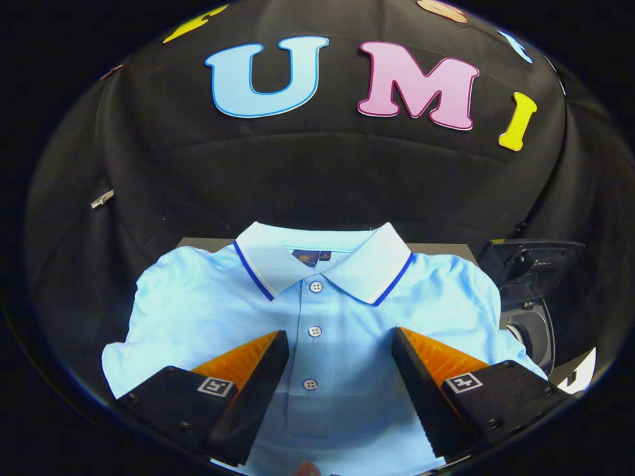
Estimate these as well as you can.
[request] Does the spot at pixel (x=258, y=217) lie farther from the camera than the light blue polo shirt seen at (x=335, y=311)? (yes/no)
[reply] yes
[request] Need depth of the spot at pixel (x=452, y=317) from the camera. Give it in cm. Write numbers in words.
[reply] fourteen centimetres
[request] What's the z-distance of the spot at pixel (x=481, y=209) from the camera, in cm? Write numbers in words.
[reply] sixty-eight centimetres
[request] distance camera the spot at pixel (x=366, y=393)
Give it in cm. Write numbers in words.
[reply] eleven centimetres
[request] The spot at pixel (x=230, y=194) — depth, in cm? Write numbers in words.
[reply] sixty-six centimetres
[request] Need to know the nearer one: the spot at pixel (x=390, y=110) or the spot at pixel (x=470, y=233).
[reply] the spot at pixel (x=390, y=110)
[request] From the spot at pixel (x=481, y=209), how far is the light blue polo shirt seen at (x=335, y=311), in cm? Write numbers in words.
[reply] eighty-five centimetres
